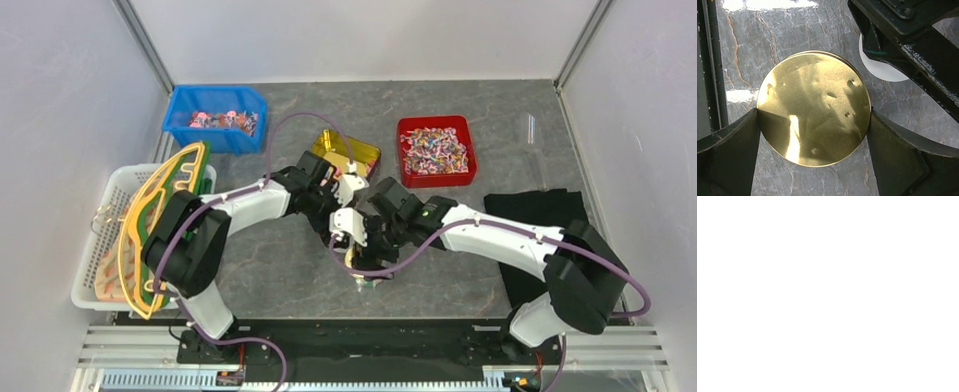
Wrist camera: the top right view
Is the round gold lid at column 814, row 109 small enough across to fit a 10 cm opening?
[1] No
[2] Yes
2
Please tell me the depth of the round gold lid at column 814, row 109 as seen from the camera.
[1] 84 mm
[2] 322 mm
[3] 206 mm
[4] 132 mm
4
